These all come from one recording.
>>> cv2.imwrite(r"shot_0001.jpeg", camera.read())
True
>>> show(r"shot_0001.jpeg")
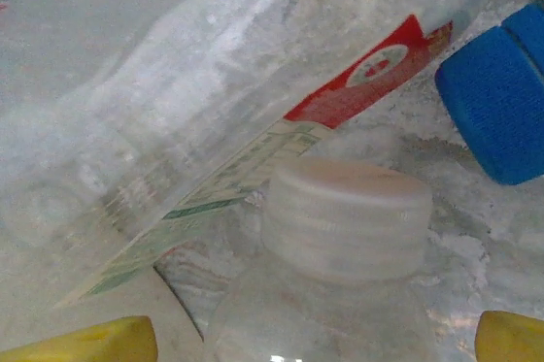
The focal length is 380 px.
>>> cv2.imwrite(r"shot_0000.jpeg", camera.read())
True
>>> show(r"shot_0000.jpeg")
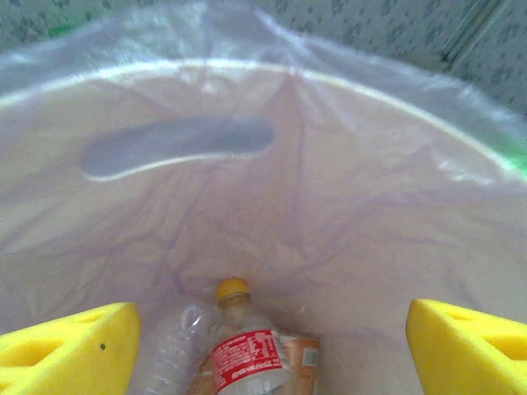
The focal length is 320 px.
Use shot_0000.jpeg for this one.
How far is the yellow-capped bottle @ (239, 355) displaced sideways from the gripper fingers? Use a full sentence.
The left/right gap between the gripper fingers and the yellow-capped bottle @ (239, 355) measures 0.9 in left.
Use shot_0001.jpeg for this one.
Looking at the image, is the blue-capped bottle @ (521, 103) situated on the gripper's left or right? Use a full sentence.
To reach the blue-capped bottle @ (521, 103), the hand has to go right.
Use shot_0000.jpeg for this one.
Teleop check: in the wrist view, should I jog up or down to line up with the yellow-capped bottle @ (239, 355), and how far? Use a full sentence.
To bring the jaws onto the yellow-capped bottle @ (239, 355) vertically in the wrist view, the gripper should travel 5.6 in down.
